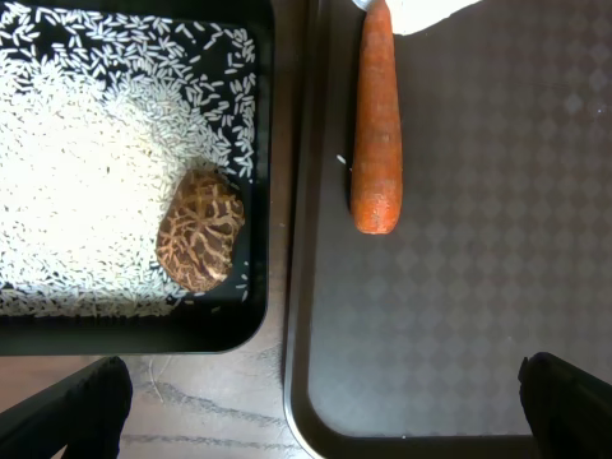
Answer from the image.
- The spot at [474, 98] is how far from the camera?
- 0.253 m
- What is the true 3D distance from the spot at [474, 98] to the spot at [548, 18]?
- 0.075 m
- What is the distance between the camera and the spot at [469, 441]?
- 0.256 m
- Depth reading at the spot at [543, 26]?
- 0.257 m
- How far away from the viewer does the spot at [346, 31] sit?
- 0.245 m
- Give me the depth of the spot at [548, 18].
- 0.257 m
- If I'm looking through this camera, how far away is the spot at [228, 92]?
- 0.239 m
